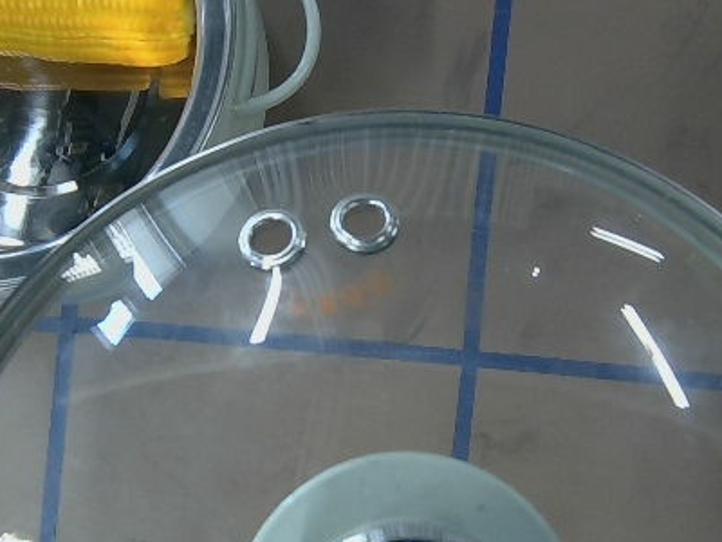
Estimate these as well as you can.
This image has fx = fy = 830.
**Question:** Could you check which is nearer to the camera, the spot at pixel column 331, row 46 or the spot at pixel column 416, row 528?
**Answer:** I'd say the spot at pixel column 416, row 528.

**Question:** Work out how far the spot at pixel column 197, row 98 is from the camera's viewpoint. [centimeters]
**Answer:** Looks like 36.9 centimeters.

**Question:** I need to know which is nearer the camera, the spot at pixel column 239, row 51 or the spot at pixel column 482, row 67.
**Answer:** Pretty sure it's the spot at pixel column 239, row 51.

